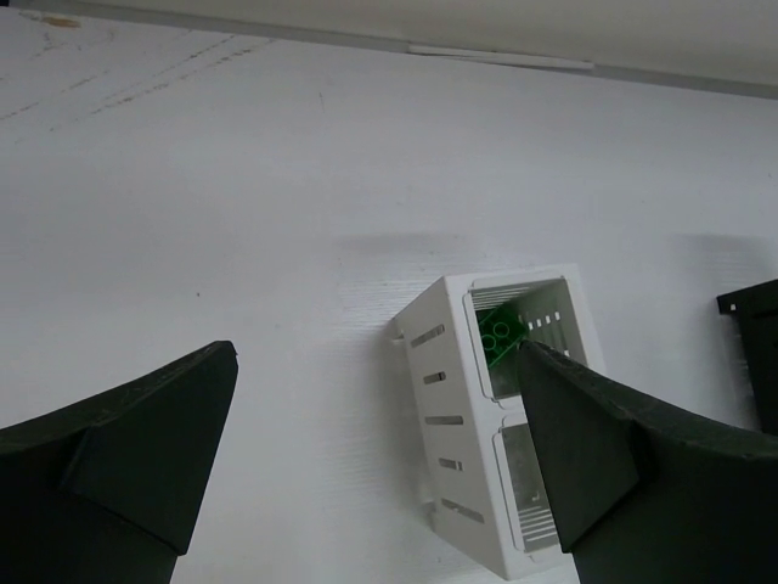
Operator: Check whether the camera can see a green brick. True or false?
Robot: true
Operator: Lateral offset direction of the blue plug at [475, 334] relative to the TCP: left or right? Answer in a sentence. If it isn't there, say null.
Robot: null
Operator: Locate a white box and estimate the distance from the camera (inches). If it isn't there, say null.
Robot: [505, 415], 11.8 inches
